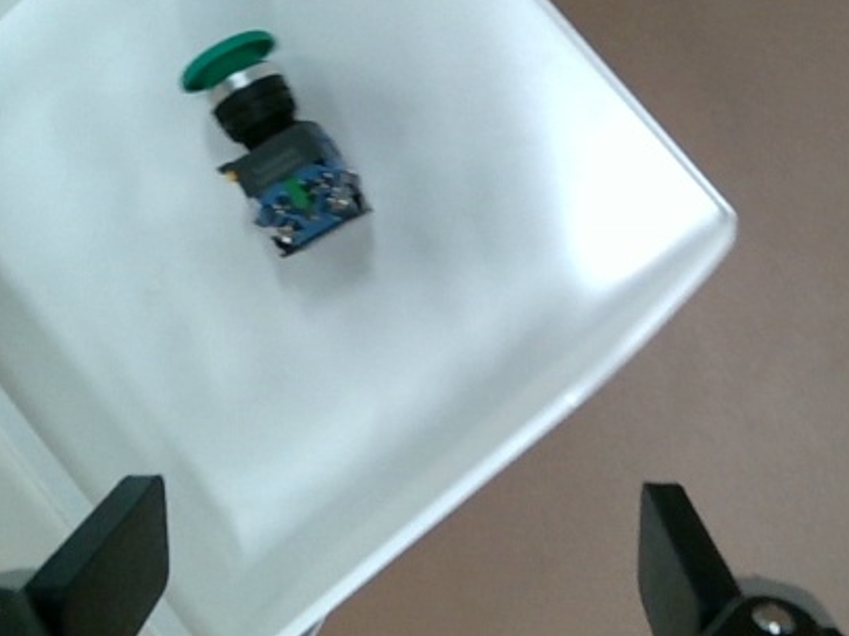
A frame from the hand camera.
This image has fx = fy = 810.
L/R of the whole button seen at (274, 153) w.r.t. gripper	Left.
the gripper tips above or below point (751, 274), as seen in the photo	Below.
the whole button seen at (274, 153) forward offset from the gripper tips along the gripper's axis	5 in.
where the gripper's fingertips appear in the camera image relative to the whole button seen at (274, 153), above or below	Below.
